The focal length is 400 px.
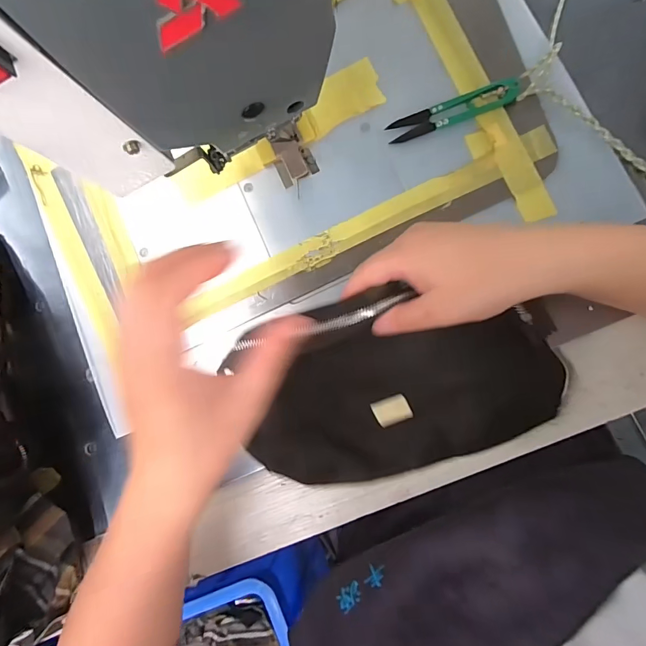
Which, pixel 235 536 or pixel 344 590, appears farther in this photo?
pixel 235 536

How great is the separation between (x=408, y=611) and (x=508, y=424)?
15.1cm

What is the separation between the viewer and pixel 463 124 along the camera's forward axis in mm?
331

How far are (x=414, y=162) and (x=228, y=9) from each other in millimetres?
218

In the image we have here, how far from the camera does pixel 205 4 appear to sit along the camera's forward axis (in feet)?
0.49

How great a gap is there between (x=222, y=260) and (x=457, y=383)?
0.683ft

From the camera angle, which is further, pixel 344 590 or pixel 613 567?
pixel 344 590

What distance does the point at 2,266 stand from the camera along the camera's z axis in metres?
0.39

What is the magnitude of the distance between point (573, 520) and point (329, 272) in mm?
243

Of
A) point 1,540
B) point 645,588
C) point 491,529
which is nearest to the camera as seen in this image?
point 645,588

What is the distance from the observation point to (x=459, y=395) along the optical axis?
312mm

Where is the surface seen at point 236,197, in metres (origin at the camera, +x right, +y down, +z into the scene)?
(-0.079, -0.115, 0.362)

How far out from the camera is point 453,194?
328 mm

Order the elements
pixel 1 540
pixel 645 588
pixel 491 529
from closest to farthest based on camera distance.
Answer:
1. pixel 645 588
2. pixel 491 529
3. pixel 1 540

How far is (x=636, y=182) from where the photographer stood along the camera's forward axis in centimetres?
31.2

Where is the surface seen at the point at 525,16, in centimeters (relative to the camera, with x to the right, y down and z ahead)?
(16.7, -25.3, 32.5)

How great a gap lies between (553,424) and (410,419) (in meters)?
0.11

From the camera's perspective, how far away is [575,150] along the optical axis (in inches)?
12.47

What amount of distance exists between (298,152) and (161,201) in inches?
5.39

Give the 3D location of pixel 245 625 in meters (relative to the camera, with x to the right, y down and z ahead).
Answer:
(-0.113, 0.439, 0.583)

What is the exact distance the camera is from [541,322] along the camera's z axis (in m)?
0.29

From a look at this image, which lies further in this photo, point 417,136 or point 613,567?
point 417,136

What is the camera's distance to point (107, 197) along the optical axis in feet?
1.24
